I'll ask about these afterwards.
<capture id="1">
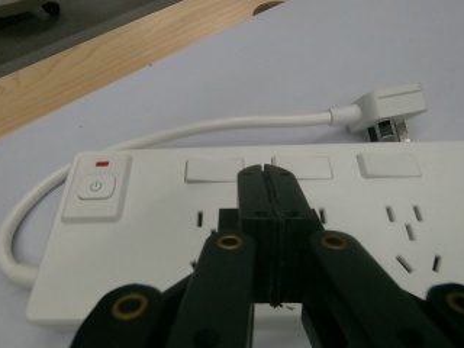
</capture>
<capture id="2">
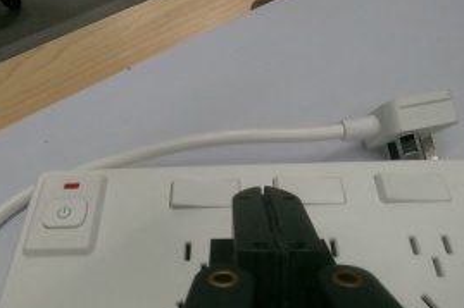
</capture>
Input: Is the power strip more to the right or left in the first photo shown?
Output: Right
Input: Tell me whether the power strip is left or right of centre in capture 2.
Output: Right
